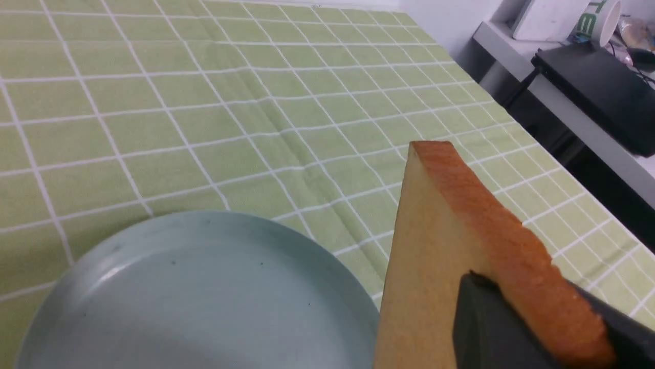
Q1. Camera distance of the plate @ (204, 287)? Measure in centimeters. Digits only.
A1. 28.0

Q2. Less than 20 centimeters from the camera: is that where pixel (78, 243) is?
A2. no

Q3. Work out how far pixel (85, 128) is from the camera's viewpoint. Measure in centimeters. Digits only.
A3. 34.2

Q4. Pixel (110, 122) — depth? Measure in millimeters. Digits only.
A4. 353

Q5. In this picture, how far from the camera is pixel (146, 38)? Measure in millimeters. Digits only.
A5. 430

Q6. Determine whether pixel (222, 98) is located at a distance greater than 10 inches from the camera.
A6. yes

